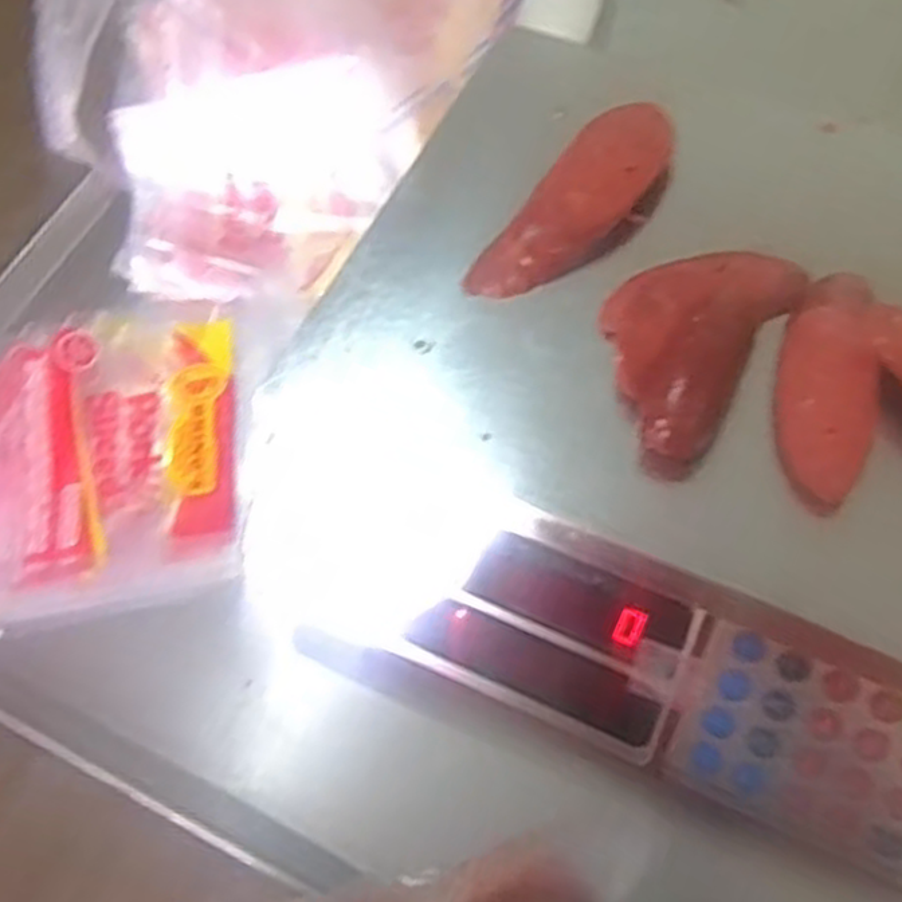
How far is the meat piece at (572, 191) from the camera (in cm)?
43.7
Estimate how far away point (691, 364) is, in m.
0.383
